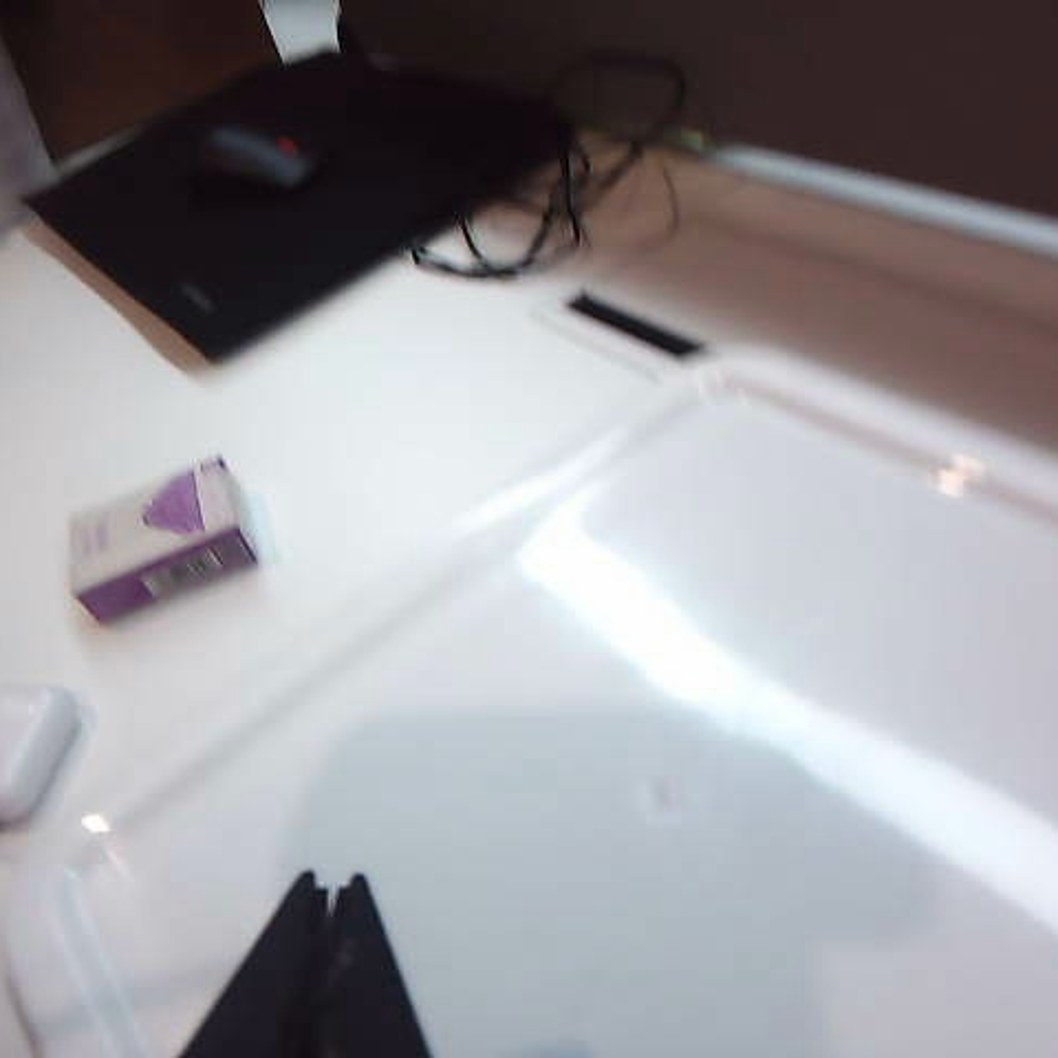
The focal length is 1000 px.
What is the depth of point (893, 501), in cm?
36.0
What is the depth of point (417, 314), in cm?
55.6
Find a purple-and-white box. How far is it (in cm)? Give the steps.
Position in the image: (164, 543)
Edge pixels: (69, 578), (243, 507)
Size in pixels = sqrt((243 - 69)^2 + (578 - 507)^2) = 188 px
Actual size: about 7.9 cm
Distance from the camera = focal length * actual size / size in pixels = 1000 * 7.9 / 188 = 42.0 cm
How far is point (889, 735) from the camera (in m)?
0.292
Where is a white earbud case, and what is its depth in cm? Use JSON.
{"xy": [5, 754], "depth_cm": 37.1}
